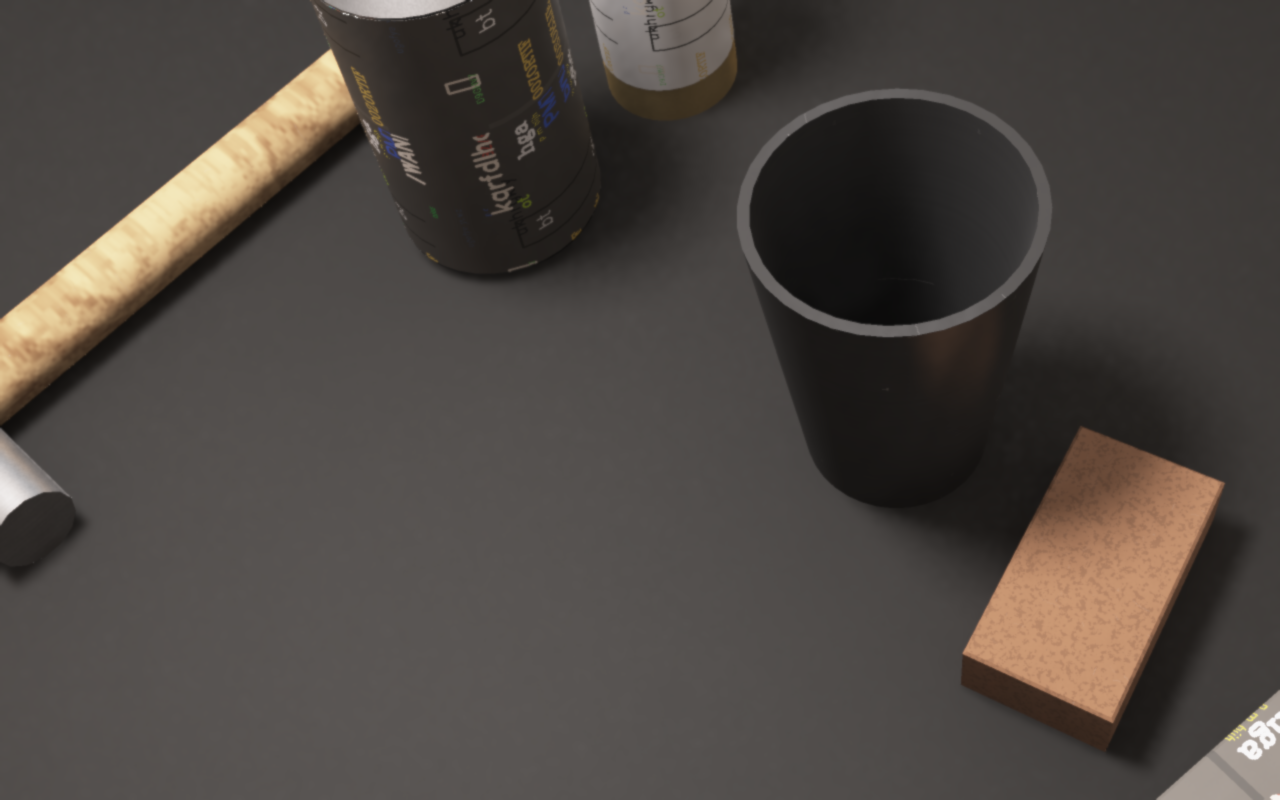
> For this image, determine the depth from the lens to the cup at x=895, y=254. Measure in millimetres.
466 mm
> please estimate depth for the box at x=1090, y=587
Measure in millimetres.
434 mm
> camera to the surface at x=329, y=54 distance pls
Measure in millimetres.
568 mm
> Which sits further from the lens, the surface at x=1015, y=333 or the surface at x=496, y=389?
the surface at x=496, y=389
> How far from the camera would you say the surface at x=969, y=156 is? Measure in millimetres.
426 mm
